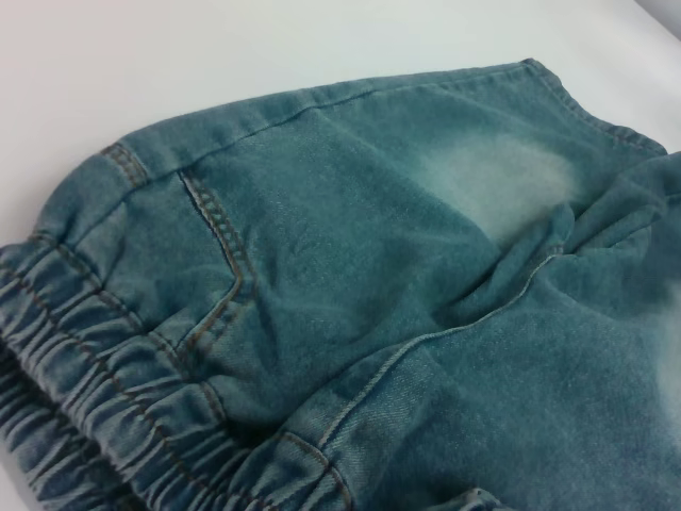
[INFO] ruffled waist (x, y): <96, 394>
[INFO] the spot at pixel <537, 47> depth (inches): 23.4
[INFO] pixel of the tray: No tray in view
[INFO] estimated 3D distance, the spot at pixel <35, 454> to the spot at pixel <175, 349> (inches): 2.2
